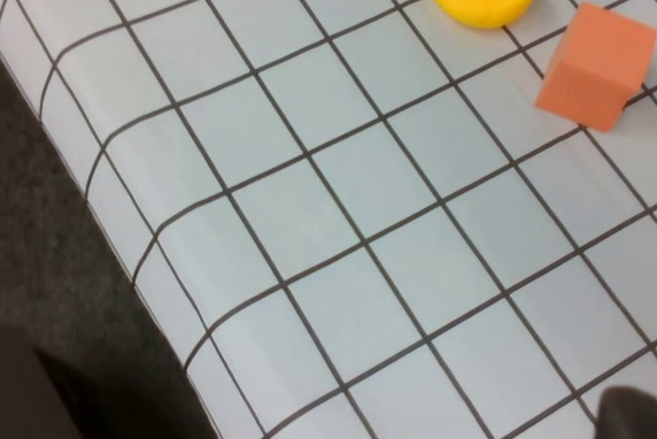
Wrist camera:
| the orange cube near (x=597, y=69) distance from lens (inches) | 13.8 |
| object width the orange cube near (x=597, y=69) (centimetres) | 3.8 |
